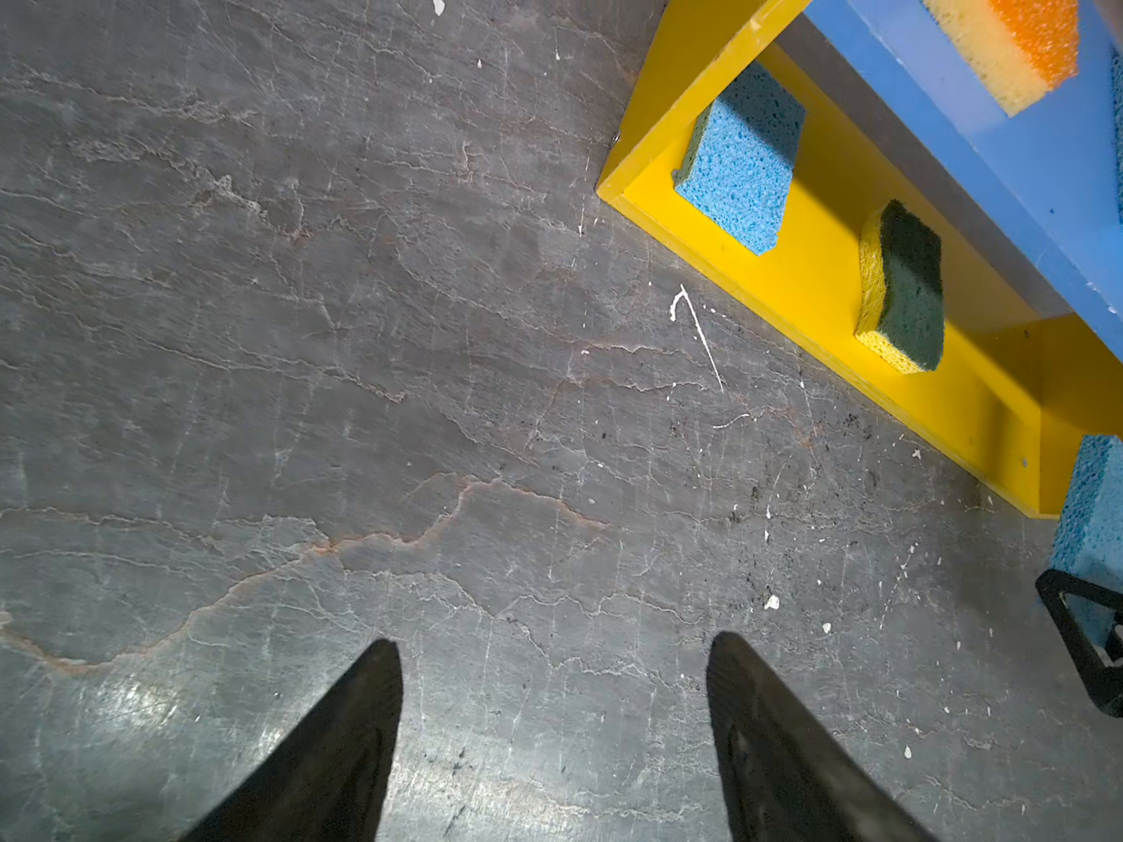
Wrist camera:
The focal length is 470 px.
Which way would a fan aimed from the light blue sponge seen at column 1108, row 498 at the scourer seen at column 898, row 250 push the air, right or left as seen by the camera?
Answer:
left
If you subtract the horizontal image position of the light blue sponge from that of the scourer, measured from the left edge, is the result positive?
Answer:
no
